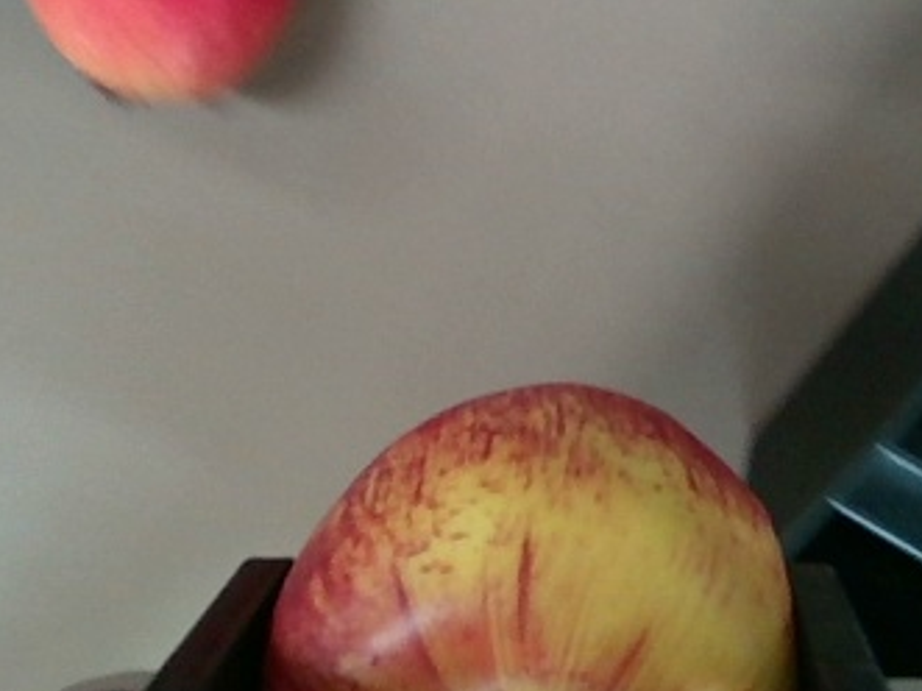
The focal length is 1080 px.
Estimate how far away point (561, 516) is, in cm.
13.4
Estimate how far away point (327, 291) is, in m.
0.42
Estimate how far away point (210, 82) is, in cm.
33.1
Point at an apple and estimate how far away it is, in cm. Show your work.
Pixel: (530, 672)
Opposite edges: (271, 636), (792, 636)
Size in pixels = 792 - 271 = 521 px
True size: about 6.6 cm
Depth = focal length * true size / size in pixels = 1080 * 6.6 / 521 = 13.7 cm
